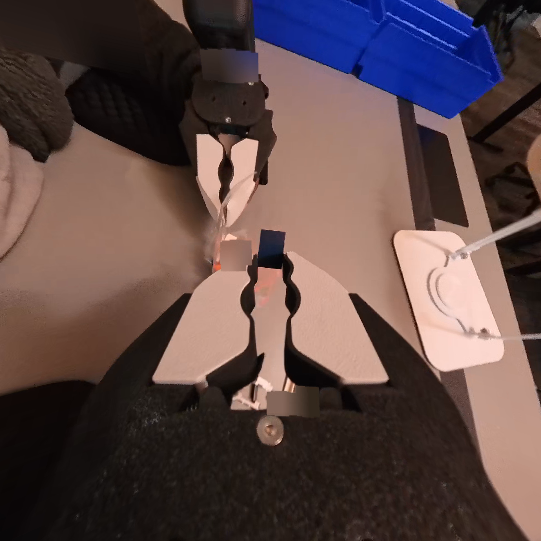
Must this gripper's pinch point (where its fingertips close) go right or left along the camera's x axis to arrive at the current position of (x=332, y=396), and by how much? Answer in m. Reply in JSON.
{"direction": "right", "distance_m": 0.016}

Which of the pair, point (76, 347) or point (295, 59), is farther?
point (295, 59)

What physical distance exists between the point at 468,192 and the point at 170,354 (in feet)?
2.138

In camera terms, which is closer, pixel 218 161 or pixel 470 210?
pixel 218 161

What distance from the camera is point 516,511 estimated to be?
0.298 meters

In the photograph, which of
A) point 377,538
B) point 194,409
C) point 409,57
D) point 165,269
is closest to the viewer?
point 377,538

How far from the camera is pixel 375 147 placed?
0.455 metres

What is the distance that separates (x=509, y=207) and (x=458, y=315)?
2.141 meters

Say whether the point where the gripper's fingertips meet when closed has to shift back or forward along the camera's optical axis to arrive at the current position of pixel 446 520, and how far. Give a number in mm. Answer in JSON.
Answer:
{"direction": "back", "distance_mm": 106}

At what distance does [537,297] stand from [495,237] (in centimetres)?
189.5

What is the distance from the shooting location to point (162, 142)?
12.19 inches

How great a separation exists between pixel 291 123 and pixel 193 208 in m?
0.253

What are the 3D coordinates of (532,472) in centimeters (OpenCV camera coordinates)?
(37.1, 28.6, 32.2)

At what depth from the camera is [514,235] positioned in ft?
5.381

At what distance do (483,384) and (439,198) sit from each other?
0.339m

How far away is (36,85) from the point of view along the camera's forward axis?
21.3 centimetres

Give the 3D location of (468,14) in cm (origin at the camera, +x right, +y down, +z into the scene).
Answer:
(243.4, -314.0, 278.7)

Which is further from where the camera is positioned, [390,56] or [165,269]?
[390,56]

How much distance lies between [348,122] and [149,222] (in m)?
0.426

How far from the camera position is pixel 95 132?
305 millimetres

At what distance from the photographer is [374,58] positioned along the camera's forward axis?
18.54 inches

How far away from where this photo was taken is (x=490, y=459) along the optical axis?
31.1 centimetres

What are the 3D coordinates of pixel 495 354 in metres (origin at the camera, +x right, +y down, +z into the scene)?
(0.362, 0.134, 0.365)

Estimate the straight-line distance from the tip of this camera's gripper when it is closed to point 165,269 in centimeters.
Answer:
18.3

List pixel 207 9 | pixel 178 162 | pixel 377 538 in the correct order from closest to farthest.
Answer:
pixel 377 538 < pixel 207 9 < pixel 178 162

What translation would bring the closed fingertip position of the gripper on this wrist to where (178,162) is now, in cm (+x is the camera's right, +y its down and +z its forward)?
(-13.0, -14.4, 17.5)

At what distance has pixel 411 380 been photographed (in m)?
0.063
